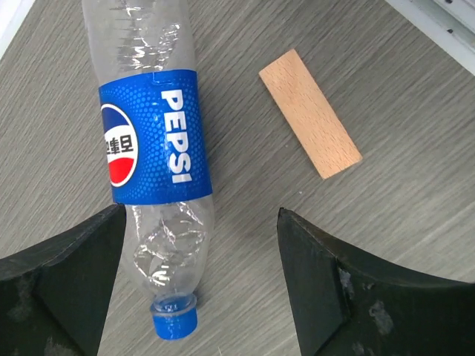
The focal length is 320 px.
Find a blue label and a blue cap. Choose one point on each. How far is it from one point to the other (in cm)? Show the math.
Blue label: pixel (150, 105), depth ≈ 18.2 cm
Blue cap: pixel (174, 314), depth ≈ 20.6 cm
Offset in the image plane ≈ 13.0 cm
Depth offset = 20.6 − 18.2 = 2.4 cm
Straight-line distance = √(offset in the image plane² + depth offset²) = √(13.0² + 2.4²) = 13.2 cm
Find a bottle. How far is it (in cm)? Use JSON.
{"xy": [139, 29], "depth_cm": 17.9}
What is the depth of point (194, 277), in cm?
20.5
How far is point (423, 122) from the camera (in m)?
0.179
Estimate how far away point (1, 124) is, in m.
0.287
